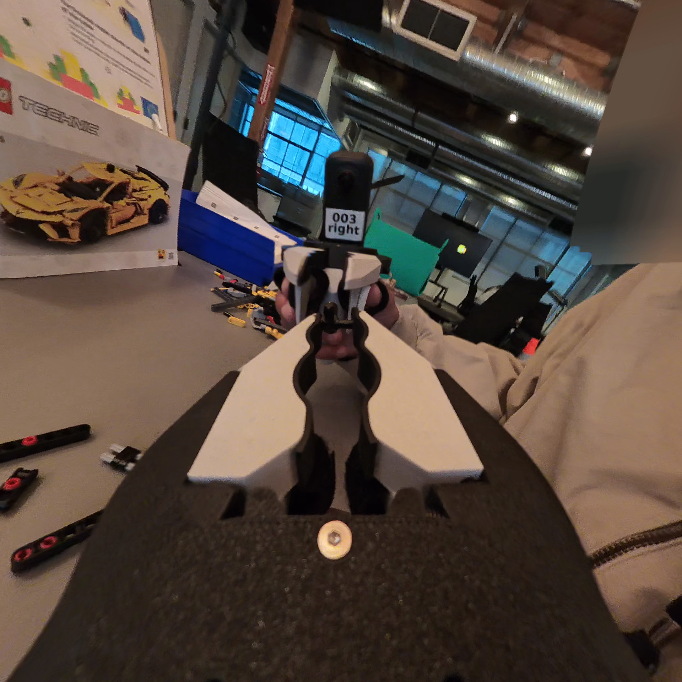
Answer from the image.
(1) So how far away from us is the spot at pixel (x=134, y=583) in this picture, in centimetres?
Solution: 4.5 centimetres from the camera.
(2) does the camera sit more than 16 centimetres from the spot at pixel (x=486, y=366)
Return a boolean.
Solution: true
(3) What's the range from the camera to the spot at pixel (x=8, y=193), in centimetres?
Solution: The spot at pixel (x=8, y=193) sits about 27.3 centimetres away.
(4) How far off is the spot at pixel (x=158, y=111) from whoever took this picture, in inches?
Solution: It's roughly 17.7 inches from the lens.
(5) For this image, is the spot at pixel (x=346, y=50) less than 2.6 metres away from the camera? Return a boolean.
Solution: false
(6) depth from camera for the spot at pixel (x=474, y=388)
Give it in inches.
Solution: Approximately 12.8 inches.
